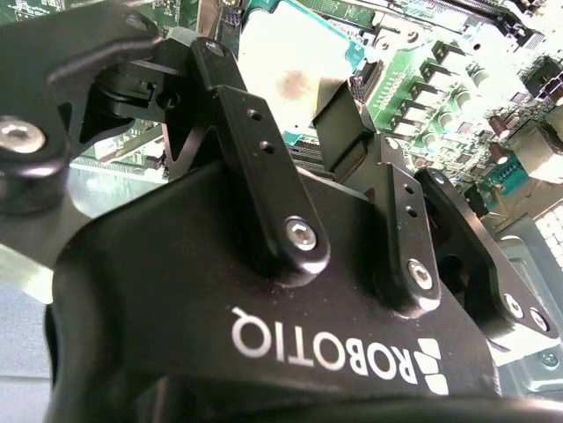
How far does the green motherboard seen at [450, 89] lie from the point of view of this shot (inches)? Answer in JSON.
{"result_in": 7.0}
